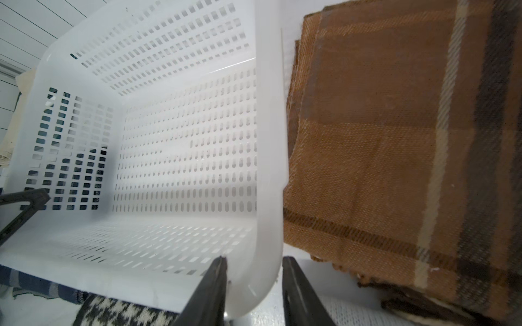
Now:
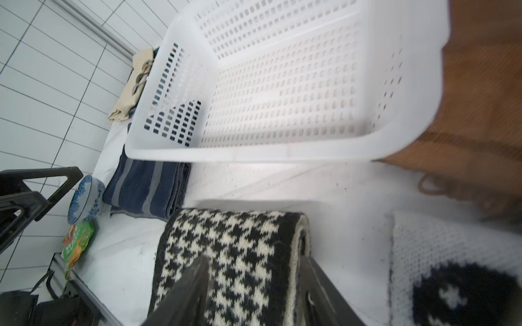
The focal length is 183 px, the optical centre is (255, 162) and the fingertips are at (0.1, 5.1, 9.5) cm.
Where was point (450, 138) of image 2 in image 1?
[324, 225]
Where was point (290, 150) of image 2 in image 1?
[156, 294]
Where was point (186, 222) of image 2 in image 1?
[96, 319]
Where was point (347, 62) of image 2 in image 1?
[249, 115]
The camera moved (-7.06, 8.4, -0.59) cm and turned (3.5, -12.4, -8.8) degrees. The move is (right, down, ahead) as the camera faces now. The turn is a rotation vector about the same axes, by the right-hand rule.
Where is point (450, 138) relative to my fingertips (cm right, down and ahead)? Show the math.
In image 1: (324, 225)
Lens distortion: small
Without the rotation = (324, 225) rotated by (-3.5, 12.4, 8.8) degrees = (363, 260)
Disparity in y = 260 - 138 = 122 px
Pixels from centre = 260 - 162 = 98 px
Depth = (focal length × move down - pixels from centre × move ahead) / disparity = (183 × 8.4 - 98 × (-0.59)) / 122 = (1537.2 - (-57.82)) / 122 = 1595.02 / 122 = 13.1 cm
Right of the camera = (x - centre x) × depth / focal length = (450 - 255) × 13.1 / 183 = 14.0 cm
Down from the camera = (y - centre y) × depth / focal length = (138 - 162) × 13.1 / 183 = -1.7 cm
From the fingertips = (right, down, depth) - fingertips = (14.0, -1.7, 13.1) - (0.1, 5.1, 9.5) = (13.9, -6.8, 3.6) cm
Would closing now pinch that exact spot? no
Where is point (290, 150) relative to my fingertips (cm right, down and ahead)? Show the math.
In image 1: (156, 294)
Lens distortion: small
Without the rotation = (156, 294) rotated by (-3.5, 12.4, 8.8) degrees = (181, 284)
Disparity in y = 284 - 150 = 134 px
Pixels from centre = 284 - 162 = 122 px
Depth = (focal length × move down - pixels from centre × move ahead) / disparity = (183 × 8.4 - 122 × (-0.59)) / 134 = (1537.2 - (-71.98)) / 134 = 1609.18 / 134 = 12.0 cm
Right of the camera = (x - centre x) × depth / focal length = (290 - 255) × 12.0 / 183 = 2.3 cm
Down from the camera = (y - centre y) × depth / focal length = (150 - 162) × 12.0 / 183 = -0.8 cm
From the fingertips = (right, down, depth) - fingertips = (2.3, -0.8, 12.0) - (0.1, 5.1, 9.5) = (2.2, -5.9, 2.5) cm
Would closing now pinch that exact spot? no
